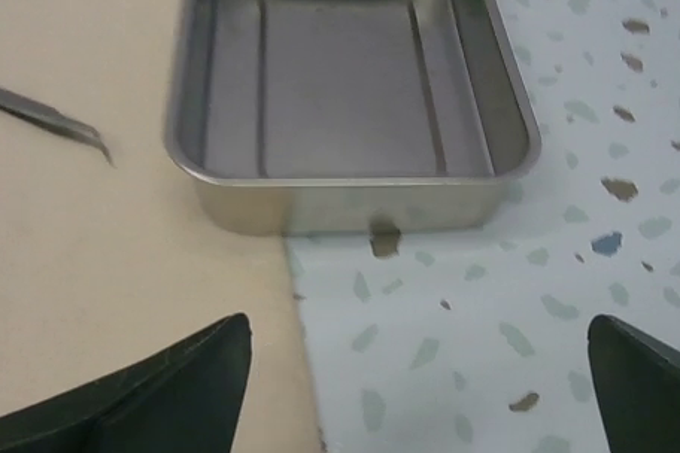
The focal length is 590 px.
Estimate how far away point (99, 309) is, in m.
0.235
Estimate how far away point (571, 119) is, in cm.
33.4
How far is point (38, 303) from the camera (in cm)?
23.3
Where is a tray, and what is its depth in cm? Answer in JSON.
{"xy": [346, 94], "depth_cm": 32.0}
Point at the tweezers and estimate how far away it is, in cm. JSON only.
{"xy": [45, 116], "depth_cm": 27.7}
